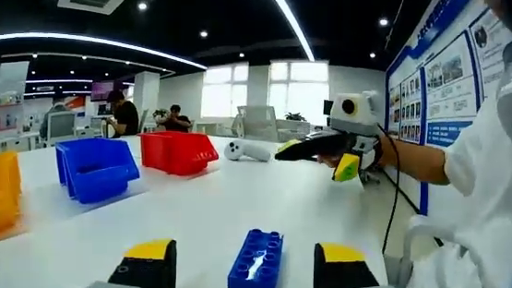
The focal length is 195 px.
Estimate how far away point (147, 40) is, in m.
3.463
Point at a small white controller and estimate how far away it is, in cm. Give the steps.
Location: (246, 150)
Edge pixels: (224, 149), (268, 151)
Apparent size = sqrt((268 - 224)**2 + (151 - 149)**2) = 44 px
Physical size ~ 12.5 cm
Depth = focal length * physical size / apparent size = 195 * 12.5 / 44 = 55.4 cm
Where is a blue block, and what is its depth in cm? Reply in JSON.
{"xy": [256, 264], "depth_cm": 12.1}
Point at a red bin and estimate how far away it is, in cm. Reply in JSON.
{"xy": [178, 151], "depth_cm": 36.4}
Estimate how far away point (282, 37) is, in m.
3.579
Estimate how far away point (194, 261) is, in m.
0.145
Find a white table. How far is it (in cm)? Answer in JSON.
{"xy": [206, 213], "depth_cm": 23.8}
